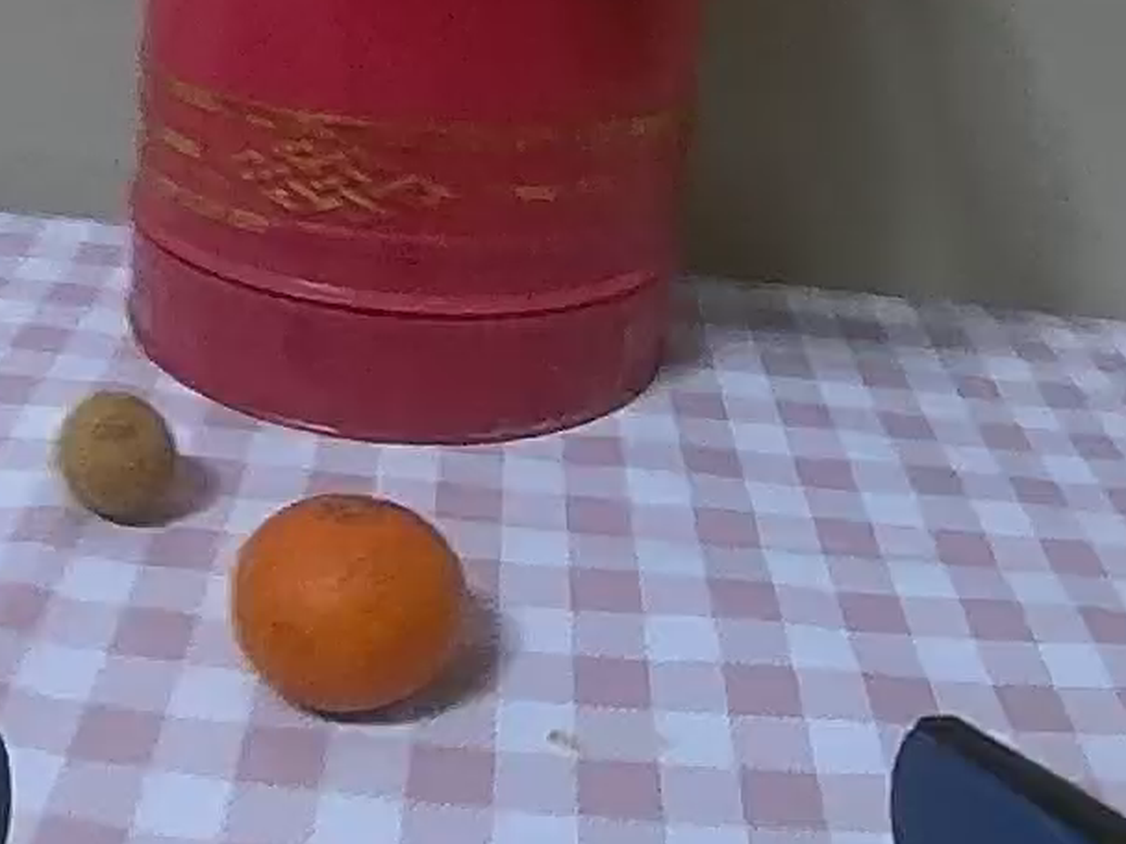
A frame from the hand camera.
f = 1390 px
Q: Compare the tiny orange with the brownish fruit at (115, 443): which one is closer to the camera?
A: The tiny orange
